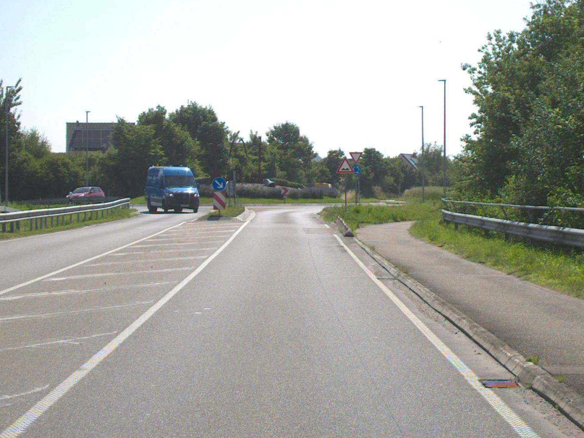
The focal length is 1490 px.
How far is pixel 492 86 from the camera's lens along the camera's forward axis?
165ft

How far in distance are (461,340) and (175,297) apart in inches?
261

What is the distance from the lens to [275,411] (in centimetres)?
1033

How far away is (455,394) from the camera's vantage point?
11.3 meters

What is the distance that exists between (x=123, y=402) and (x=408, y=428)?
2252mm

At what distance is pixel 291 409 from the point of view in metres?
10.5

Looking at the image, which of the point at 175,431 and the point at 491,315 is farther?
the point at 491,315

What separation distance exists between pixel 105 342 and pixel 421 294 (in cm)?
791

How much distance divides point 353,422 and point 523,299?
10325 millimetres

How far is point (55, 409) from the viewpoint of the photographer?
34.0 feet

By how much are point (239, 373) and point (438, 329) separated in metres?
4.60

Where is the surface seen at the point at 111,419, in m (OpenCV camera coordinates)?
(-1.20, 1.33, 9.95)

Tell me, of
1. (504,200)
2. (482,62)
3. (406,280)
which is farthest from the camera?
(482,62)

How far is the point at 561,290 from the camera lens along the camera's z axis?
21997 mm

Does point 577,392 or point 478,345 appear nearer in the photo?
point 577,392

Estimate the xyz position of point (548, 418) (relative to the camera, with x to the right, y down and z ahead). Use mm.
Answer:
(1741, 1344, 10140)

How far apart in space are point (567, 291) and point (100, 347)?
9.51 m

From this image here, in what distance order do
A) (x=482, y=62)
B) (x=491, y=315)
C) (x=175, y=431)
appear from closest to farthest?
(x=175, y=431), (x=491, y=315), (x=482, y=62)

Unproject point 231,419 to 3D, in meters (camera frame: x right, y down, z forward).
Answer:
(-0.40, 1.32, 9.90)

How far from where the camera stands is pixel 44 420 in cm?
982

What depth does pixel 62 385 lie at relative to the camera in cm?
1154

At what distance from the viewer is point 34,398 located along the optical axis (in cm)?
1081
